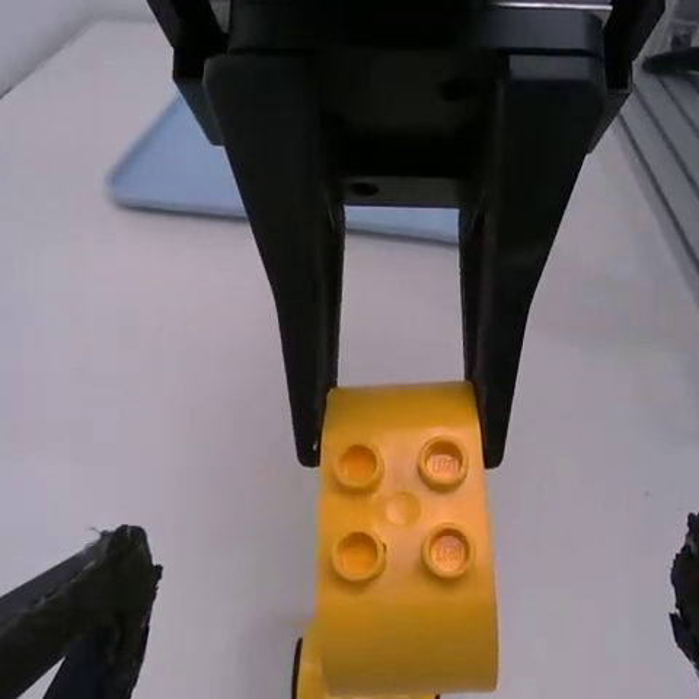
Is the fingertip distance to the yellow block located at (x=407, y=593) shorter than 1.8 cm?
Yes

